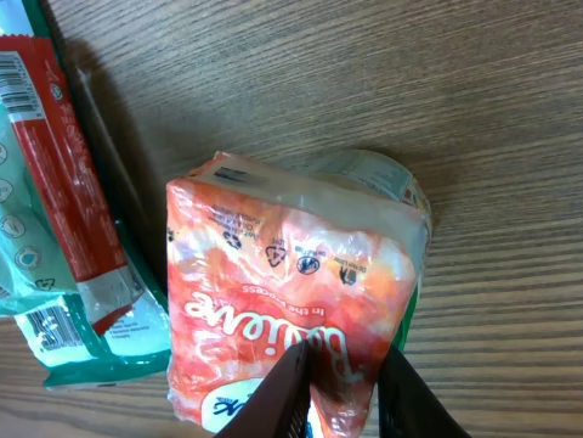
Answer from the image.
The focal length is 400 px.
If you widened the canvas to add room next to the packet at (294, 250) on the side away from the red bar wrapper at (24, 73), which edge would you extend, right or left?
Right.
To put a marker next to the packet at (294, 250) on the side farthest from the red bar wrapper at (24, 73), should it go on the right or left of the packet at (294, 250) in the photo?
Right.
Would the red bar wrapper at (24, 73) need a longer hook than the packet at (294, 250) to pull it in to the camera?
Yes.
